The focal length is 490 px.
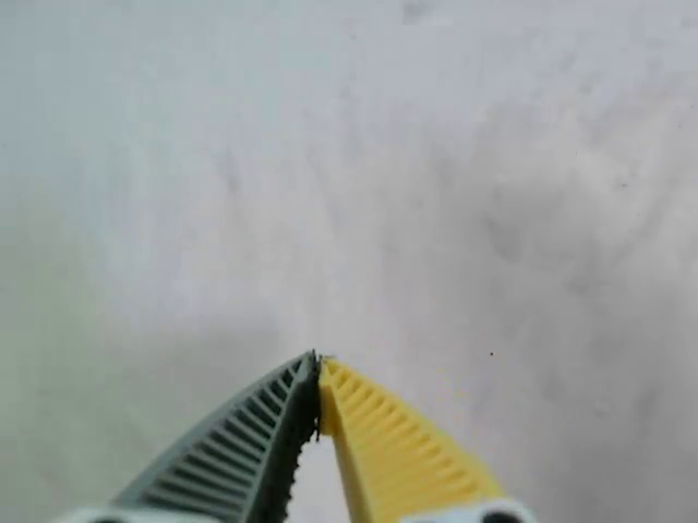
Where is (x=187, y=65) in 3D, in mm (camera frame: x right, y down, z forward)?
(-70, -84, 210)

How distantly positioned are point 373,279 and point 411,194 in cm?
3.7

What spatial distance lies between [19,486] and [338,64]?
0.628ft

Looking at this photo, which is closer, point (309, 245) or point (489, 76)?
point (309, 245)

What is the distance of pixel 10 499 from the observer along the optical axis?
6.00 inches

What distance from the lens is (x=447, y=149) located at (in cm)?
19.4

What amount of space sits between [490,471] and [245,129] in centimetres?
15.4

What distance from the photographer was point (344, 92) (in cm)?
20.4

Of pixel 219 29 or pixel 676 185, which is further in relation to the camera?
pixel 219 29

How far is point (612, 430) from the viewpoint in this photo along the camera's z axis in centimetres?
15.7

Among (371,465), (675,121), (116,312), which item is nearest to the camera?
(371,465)

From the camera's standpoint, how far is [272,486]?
0.086 metres

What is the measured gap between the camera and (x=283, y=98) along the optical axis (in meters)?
0.204

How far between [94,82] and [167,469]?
184mm

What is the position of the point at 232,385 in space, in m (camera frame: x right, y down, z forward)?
(-0.039, 0.041, 0.164)

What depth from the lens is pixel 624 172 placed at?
0.620 feet

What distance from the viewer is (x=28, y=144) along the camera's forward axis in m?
0.198

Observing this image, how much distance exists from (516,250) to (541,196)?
25mm

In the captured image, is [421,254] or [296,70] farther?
[296,70]

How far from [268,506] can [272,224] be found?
0.382ft

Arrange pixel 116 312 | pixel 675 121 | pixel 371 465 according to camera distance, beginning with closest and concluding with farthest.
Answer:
1. pixel 371 465
2. pixel 116 312
3. pixel 675 121

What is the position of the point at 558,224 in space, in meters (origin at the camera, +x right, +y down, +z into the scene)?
(0.077, -0.014, 0.182)

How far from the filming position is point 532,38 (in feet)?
0.696
